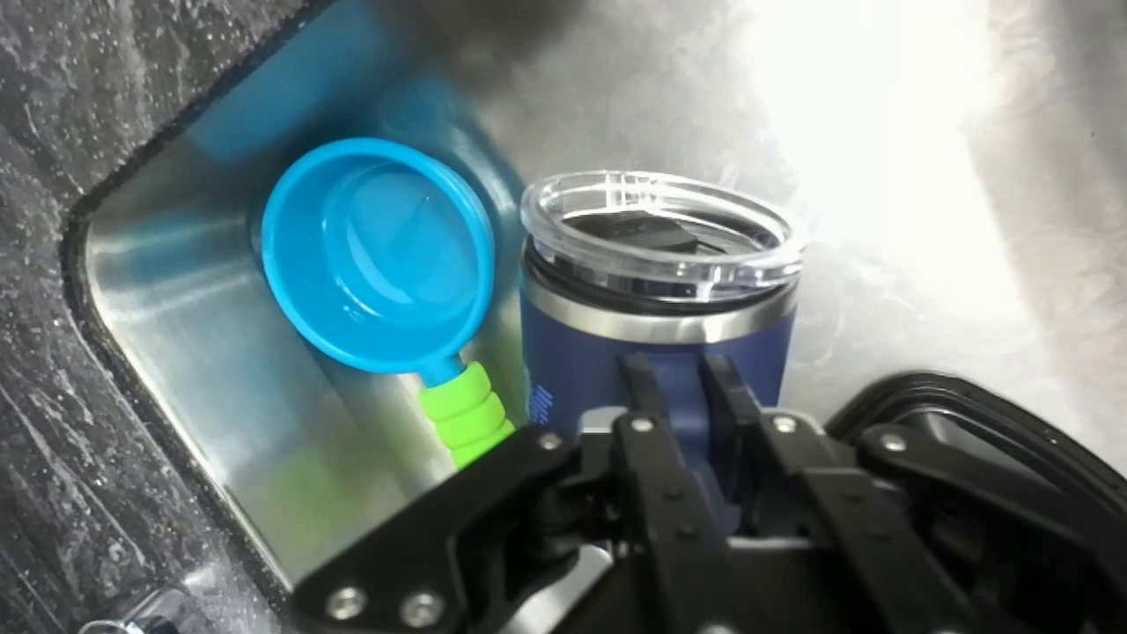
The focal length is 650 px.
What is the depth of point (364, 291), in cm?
36.2
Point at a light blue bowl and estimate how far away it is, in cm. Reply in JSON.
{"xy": [377, 234], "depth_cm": 35.8}
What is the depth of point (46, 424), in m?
0.265
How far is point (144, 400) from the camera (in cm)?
26.1
